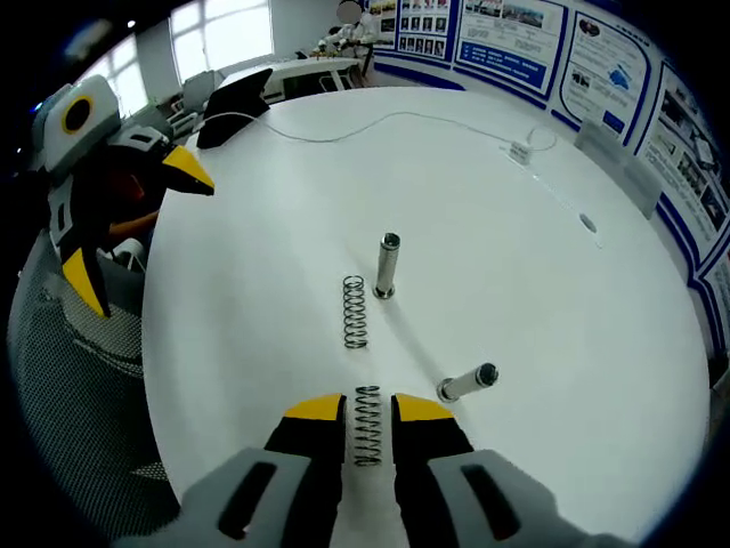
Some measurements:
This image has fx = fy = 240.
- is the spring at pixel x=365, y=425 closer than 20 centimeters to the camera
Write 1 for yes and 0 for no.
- 1
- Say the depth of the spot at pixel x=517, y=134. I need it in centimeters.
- Roughly 43.4 centimeters.
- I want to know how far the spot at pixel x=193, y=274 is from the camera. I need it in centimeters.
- Roughly 18.8 centimeters.
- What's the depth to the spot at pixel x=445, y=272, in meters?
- Roughly 0.196 meters.
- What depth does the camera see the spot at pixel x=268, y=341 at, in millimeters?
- Roughly 159 millimeters.
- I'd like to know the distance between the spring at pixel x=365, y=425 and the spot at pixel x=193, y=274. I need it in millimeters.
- Roughly 202 millimeters.
